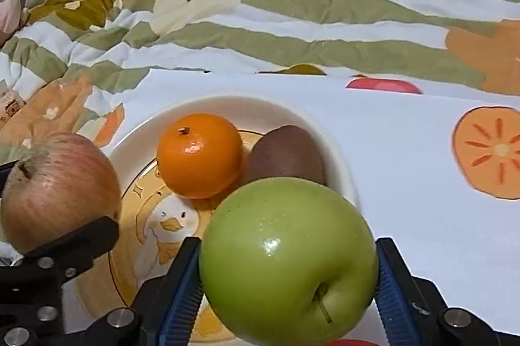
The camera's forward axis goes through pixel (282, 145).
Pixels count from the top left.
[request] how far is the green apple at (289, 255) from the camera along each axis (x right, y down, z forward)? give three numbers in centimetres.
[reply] 0.1, 2.5, 8.6
